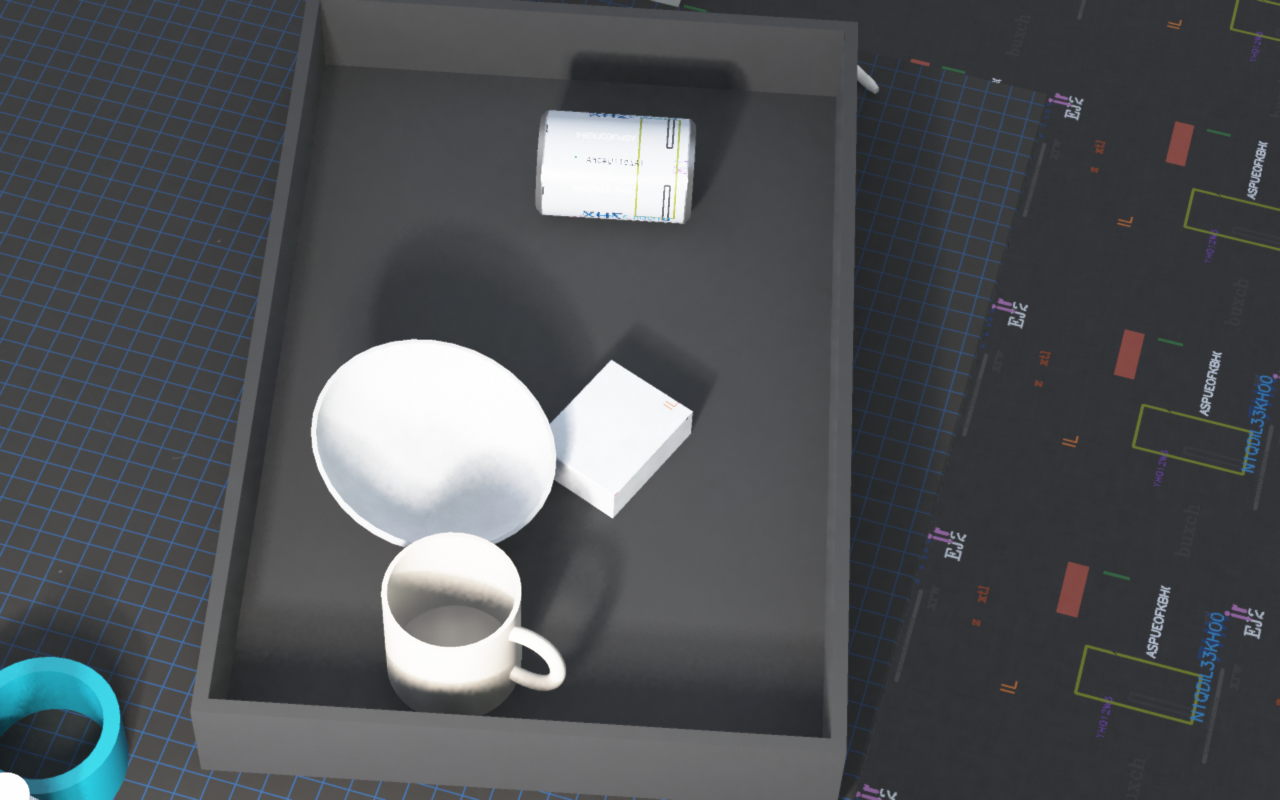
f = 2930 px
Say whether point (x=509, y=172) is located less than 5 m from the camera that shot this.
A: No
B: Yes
B
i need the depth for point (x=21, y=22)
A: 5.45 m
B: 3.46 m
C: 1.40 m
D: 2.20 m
D
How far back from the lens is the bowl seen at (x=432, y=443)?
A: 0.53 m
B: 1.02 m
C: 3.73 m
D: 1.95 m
D
